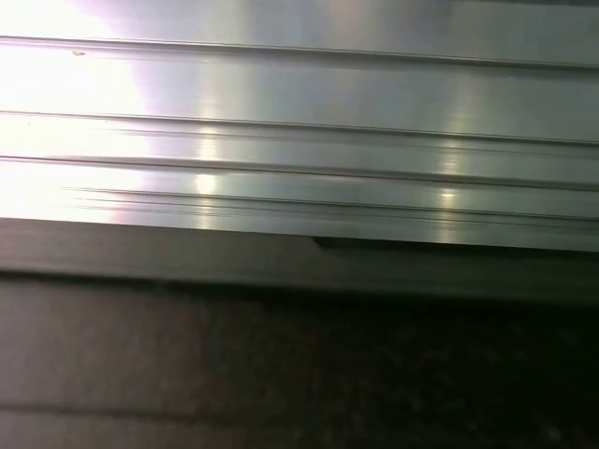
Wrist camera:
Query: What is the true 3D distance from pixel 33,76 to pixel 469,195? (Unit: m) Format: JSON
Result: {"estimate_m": 0.25}
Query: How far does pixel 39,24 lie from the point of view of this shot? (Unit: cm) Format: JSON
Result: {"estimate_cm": 19}
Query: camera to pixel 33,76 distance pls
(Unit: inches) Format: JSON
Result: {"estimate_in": 8}
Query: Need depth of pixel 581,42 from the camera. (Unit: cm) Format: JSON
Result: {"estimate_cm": 18}
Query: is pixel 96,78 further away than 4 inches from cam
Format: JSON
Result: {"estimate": true}
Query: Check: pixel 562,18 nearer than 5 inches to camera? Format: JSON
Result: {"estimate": false}
